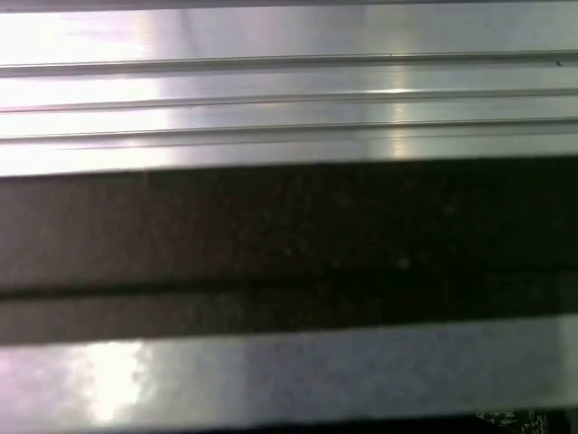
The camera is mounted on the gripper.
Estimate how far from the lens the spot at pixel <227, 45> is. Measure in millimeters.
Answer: About 196 millimeters.
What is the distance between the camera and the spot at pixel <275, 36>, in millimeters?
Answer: Looks like 197 millimeters.
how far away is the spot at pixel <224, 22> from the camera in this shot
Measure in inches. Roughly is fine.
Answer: Around 8 inches.
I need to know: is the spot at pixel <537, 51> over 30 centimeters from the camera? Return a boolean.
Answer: False
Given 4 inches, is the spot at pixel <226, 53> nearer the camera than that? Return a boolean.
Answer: False
